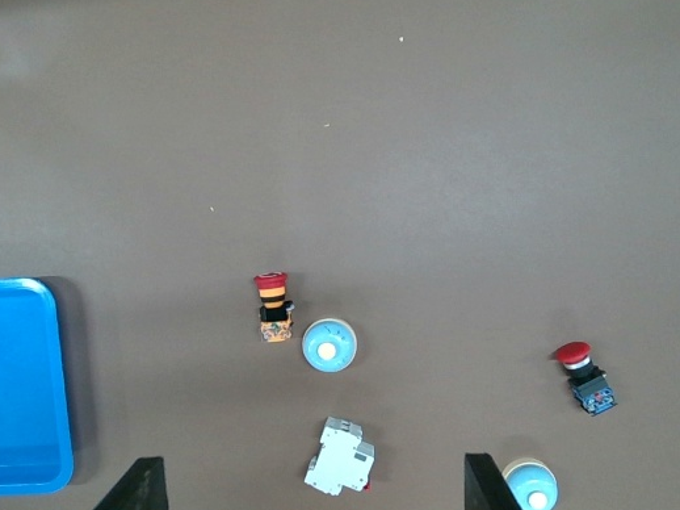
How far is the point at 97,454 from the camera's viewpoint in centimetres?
63.3

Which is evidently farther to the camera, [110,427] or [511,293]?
[110,427]

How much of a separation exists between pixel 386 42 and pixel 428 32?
0.049 m

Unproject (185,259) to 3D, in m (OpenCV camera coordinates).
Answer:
(-0.186, 0.006, 0.615)

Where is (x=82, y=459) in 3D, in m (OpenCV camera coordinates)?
(-0.328, 0.260, 0.634)

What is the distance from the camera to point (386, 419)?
606 mm

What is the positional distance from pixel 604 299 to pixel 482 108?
26.2 centimetres

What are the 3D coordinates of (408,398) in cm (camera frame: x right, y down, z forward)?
(8.3, 17.4, 60.3)

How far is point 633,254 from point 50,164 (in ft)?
2.293

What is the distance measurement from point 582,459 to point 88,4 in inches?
31.40

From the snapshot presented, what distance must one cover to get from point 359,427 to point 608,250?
0.358m

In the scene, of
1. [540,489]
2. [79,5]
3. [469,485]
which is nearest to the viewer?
[469,485]

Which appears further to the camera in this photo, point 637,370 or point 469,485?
point 637,370

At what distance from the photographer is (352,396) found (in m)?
0.608

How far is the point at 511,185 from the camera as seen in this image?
585 mm

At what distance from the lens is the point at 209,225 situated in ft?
2.007

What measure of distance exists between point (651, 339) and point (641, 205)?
6.16 inches

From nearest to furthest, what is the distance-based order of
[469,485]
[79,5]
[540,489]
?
[469,485], [540,489], [79,5]

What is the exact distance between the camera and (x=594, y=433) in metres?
0.589

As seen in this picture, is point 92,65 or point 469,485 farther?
point 92,65

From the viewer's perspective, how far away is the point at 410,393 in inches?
23.73

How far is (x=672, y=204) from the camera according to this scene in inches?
22.53

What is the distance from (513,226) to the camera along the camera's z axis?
1.923 feet
